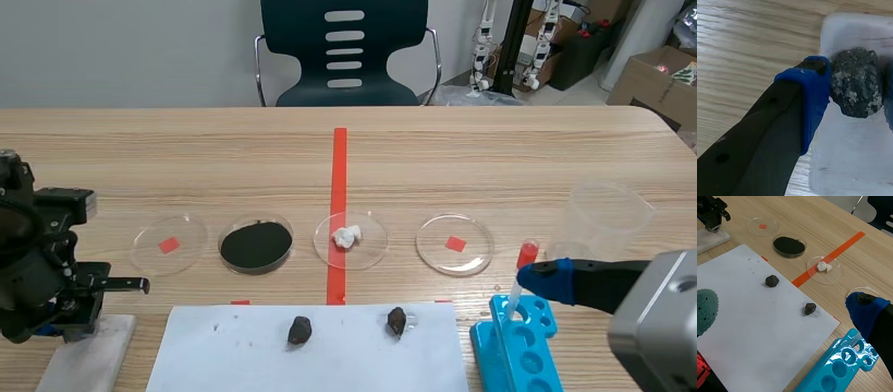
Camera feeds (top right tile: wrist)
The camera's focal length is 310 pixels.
Hey, how wide's the mineral located at x=856, y=76?
Side to side, the width of the mineral located at x=856, y=76 is about 2.1 centimeters.
please estimate depth for the mineral located at x=856, y=76
The z-distance from the camera to the mineral located at x=856, y=76 is 12.7 centimeters.
